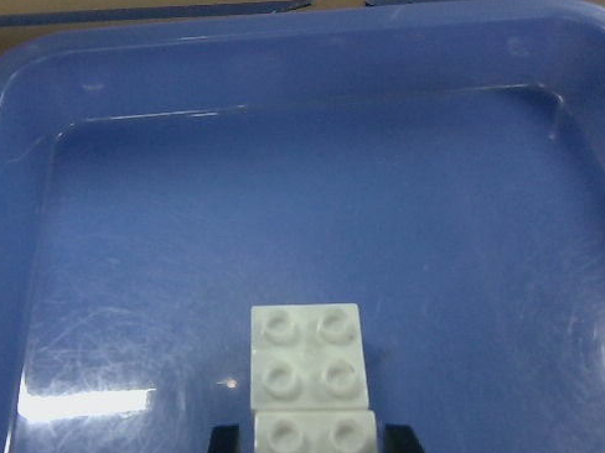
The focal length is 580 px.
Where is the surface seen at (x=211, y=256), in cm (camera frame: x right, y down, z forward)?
(-3.3, 1.1, 20.6)

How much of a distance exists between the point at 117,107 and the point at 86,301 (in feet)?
0.304

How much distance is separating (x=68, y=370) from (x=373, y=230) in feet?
0.380

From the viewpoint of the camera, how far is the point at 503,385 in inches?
7.05

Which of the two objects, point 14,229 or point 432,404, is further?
point 14,229

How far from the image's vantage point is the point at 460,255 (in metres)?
0.208

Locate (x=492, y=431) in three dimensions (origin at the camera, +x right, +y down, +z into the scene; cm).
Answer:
(5.6, 6.0, 17.0)

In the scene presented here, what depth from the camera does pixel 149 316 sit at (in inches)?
7.50

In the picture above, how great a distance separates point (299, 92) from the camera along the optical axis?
0.252 meters

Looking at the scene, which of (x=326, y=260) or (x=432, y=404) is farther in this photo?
(x=326, y=260)

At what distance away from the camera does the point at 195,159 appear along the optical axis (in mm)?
235

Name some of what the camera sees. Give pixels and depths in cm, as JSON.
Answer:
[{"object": "tray floor", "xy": [118, 265], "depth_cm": 20.2}]

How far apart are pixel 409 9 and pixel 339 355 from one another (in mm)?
156

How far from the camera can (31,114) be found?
0.736 feet

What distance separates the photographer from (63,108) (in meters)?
0.237

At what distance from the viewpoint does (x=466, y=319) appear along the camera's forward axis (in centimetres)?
19.3

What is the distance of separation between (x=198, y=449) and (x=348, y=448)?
47mm

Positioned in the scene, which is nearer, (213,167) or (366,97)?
(213,167)
